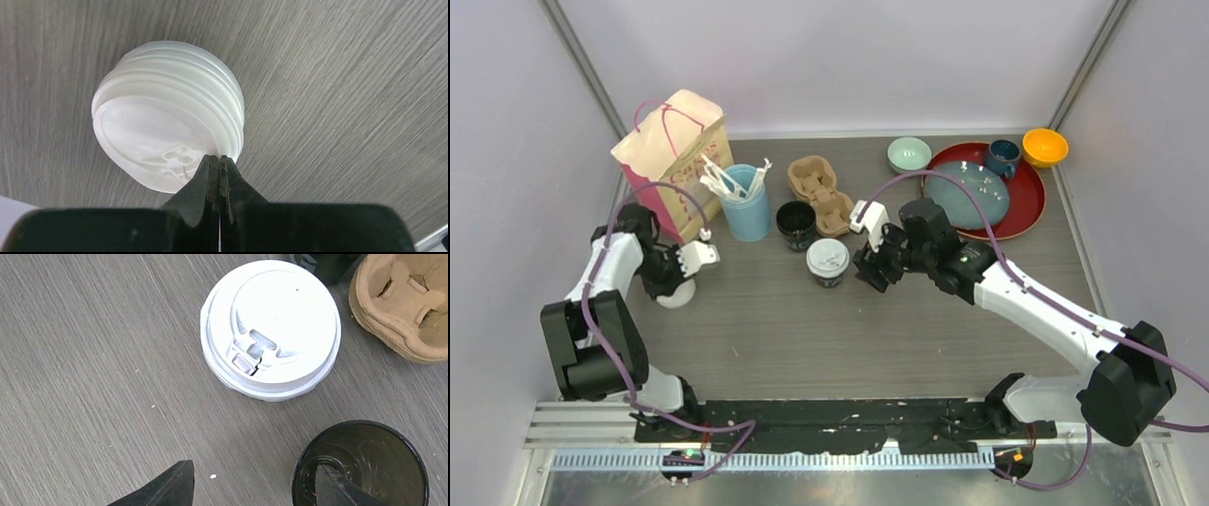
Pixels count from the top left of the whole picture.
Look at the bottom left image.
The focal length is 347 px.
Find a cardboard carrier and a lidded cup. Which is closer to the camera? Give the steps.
Cardboard carrier: at (426, 291), depth: about 30.3 cm
Lidded cup: at (270, 329), depth: about 21.5 cm
Depths: 21.5 < 30.3
Closer: lidded cup
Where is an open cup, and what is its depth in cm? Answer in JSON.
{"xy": [377, 461], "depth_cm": 26.2}
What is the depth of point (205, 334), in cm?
21.2
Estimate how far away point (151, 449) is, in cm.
29.9
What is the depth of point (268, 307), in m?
0.215
